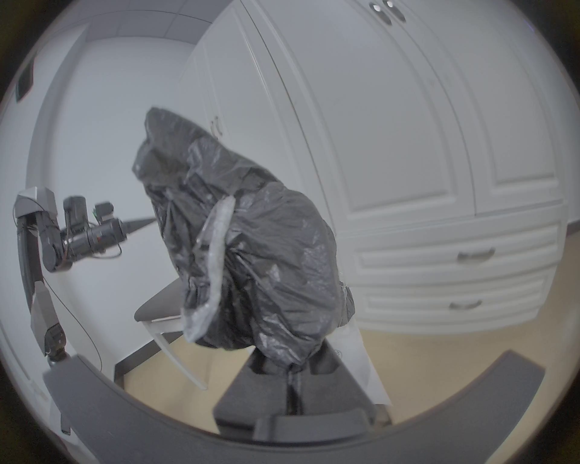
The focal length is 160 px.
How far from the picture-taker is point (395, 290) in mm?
421

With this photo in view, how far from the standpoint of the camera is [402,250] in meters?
0.371

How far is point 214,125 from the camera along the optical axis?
0.639m

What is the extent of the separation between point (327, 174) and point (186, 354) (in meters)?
1.142

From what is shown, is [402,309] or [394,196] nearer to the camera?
[394,196]

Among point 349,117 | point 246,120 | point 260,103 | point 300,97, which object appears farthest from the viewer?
point 246,120

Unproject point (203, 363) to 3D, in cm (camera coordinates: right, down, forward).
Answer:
(-44.0, 66.8, 58.6)

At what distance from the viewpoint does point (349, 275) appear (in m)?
0.498

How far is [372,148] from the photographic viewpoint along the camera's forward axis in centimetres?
33.9

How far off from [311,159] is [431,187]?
0.333 meters

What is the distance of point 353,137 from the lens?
0.355m

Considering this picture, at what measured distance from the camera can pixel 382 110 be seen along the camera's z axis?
11.33 inches

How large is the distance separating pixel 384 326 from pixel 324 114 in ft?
2.471

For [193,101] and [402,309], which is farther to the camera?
[193,101]

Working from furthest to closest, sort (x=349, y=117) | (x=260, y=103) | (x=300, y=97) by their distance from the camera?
(x=260, y=103), (x=300, y=97), (x=349, y=117)

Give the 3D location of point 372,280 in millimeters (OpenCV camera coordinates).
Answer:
(266, 154, 454)

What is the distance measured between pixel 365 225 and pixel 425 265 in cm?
20.6

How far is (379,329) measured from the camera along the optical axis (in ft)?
1.672

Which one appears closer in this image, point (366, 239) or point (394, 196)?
point (394, 196)

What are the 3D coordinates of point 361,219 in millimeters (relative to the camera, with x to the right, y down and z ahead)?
(205, -37, 423)

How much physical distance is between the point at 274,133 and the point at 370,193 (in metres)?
0.369

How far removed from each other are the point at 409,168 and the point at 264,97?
51.9cm

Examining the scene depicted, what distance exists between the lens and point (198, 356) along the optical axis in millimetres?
641
